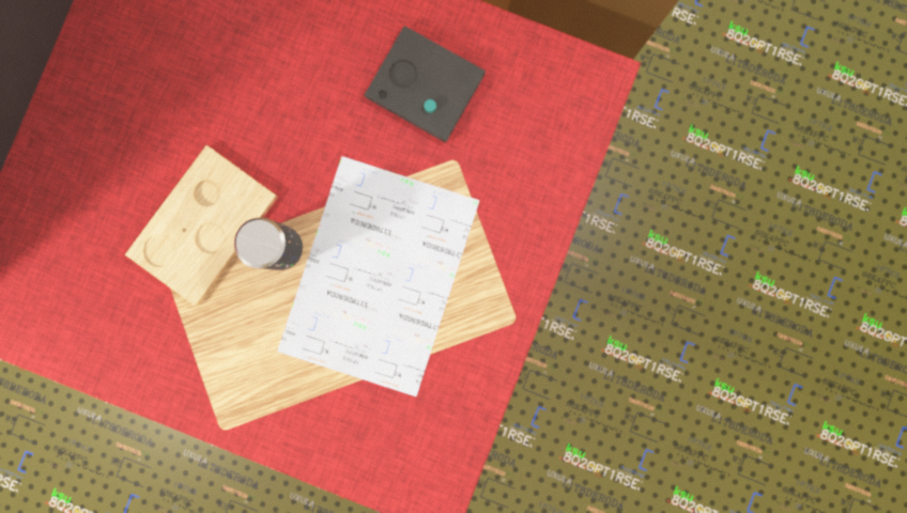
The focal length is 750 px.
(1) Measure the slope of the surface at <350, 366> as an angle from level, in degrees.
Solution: 0°
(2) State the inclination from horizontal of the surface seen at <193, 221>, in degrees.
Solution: 0°
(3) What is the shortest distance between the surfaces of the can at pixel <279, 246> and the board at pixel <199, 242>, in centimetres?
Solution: 1.4cm
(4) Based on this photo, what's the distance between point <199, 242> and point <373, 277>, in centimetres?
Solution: 25.5cm
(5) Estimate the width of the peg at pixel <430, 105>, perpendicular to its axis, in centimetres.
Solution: 1.7cm
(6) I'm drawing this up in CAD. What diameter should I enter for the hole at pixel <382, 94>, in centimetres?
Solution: 1.3cm
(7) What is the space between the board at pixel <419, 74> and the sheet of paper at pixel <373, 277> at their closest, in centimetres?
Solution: 6.5cm
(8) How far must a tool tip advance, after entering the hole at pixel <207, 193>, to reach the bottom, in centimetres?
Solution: 0.9cm
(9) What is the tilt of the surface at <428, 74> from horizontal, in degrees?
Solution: 0°
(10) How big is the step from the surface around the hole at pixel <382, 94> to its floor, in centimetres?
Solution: 0.6cm
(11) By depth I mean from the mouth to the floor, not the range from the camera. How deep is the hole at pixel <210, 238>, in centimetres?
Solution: 0.5cm
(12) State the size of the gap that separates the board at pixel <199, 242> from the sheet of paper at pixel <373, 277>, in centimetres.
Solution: 7.0cm
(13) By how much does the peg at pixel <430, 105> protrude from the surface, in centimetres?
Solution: 1.1cm
